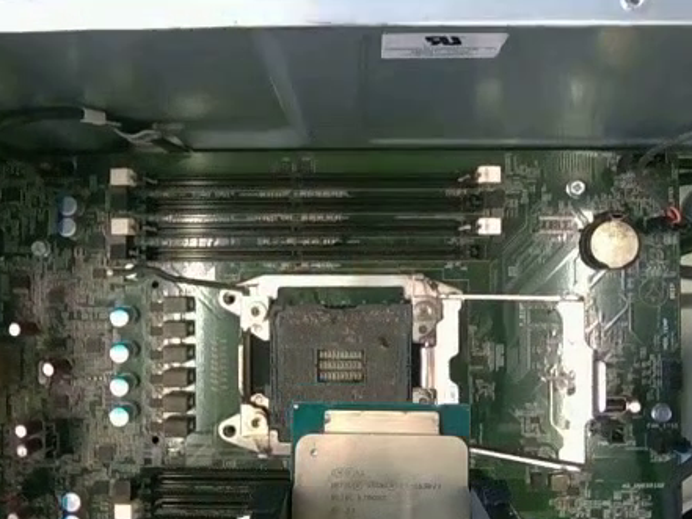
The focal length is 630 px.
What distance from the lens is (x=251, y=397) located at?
0.855 ft

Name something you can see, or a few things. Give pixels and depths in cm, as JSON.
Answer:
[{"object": "cpu", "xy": [380, 518], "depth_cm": 15.1}]

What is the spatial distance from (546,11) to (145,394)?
0.217 meters

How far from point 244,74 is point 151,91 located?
39 mm

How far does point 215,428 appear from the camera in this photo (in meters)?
0.262

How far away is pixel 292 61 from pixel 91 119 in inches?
3.81

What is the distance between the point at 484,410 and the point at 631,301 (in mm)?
77

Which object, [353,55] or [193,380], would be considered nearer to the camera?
[353,55]

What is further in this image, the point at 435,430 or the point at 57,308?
the point at 57,308

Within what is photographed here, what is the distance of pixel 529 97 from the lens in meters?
0.199

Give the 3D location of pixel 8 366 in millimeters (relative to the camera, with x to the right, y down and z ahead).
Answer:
(-141, 45, 256)

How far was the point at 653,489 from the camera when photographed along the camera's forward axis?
25.9 centimetres

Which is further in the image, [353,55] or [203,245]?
[203,245]

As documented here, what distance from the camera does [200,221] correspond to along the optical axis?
264 millimetres

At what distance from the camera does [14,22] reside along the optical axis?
0.118 m

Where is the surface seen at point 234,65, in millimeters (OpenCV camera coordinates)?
(-30, -52, 168)

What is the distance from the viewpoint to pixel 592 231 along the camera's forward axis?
259 mm

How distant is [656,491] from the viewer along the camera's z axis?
0.259 meters
